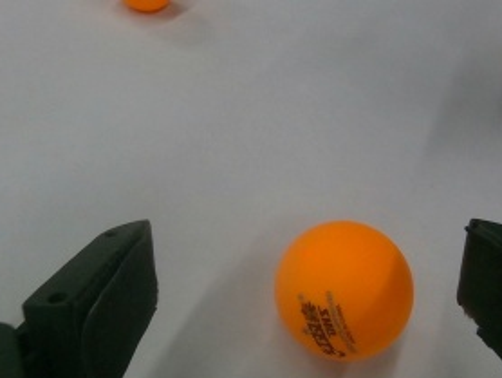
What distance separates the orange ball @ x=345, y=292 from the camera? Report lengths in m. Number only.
0.100

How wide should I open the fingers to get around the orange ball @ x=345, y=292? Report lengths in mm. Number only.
38

